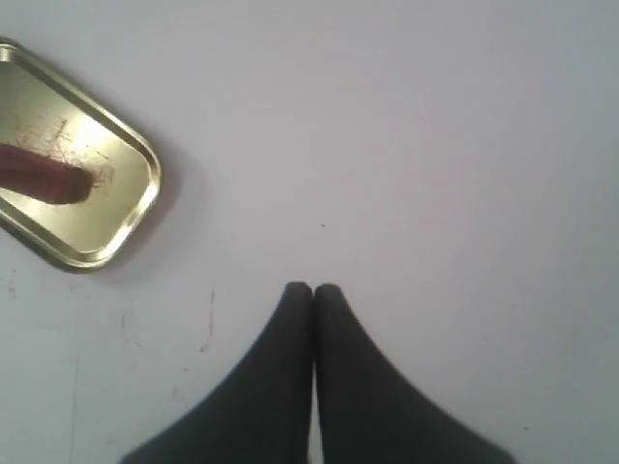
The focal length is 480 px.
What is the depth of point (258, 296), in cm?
25.9
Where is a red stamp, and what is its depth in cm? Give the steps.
Position in the image: (44, 178)
Opposite edges: (35, 198), (49, 158)
Apparent span = √((49 − 35)² + (198 − 158)²) = 42 px
Physical span ≈ 2.3 cm
Distance from the camera = focal length × physical span ÷ apparent span = 480 × 2.3 ÷ 42 = 26.3 cm
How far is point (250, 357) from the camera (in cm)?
8.5
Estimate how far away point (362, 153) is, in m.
0.264
